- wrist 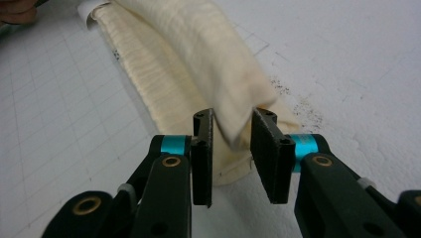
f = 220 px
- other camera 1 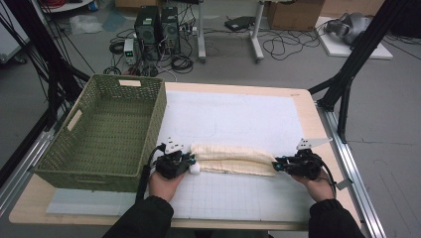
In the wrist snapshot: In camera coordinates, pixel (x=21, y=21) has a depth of twenty-eight centimetres.
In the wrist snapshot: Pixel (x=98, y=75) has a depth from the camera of twenty-one centimetres.
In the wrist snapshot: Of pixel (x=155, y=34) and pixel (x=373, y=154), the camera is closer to pixel (x=373, y=154).
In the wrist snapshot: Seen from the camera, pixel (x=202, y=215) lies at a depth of twelve centimetres.
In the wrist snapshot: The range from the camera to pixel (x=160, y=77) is eighteen centimetres.
